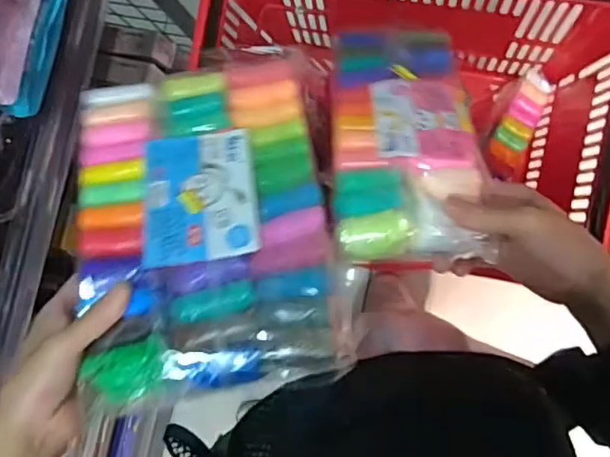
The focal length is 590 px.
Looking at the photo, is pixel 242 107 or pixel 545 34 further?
pixel 545 34

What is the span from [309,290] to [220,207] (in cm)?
9.3

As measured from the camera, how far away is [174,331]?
1.304 feet

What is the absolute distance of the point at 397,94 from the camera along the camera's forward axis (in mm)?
505

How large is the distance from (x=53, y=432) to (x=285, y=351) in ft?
0.55

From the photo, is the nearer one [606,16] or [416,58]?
[416,58]

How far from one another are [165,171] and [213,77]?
108 millimetres

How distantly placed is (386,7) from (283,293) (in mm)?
457

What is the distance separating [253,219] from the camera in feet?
1.39

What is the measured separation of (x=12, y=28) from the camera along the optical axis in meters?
0.60

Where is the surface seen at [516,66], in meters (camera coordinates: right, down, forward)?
(0.296, -0.227, 0.822)

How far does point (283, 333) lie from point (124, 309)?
4.52 inches

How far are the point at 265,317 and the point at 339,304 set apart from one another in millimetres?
53

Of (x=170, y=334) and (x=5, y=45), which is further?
(x=5, y=45)

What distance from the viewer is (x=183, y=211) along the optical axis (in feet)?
1.41

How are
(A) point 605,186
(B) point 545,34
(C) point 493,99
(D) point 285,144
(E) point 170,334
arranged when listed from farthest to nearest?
(C) point 493,99 → (B) point 545,34 → (A) point 605,186 → (D) point 285,144 → (E) point 170,334

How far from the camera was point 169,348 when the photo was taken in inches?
15.56

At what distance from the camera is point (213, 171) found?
44.8cm

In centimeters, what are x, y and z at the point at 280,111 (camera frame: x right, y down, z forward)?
(-2.0, -9.7, 48.4)

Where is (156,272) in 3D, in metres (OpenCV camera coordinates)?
(-0.105, 0.031, 0.413)

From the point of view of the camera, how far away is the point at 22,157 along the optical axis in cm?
66.7

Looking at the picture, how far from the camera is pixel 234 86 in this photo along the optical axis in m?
0.50

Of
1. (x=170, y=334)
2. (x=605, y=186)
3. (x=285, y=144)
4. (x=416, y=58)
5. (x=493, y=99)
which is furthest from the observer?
(x=493, y=99)
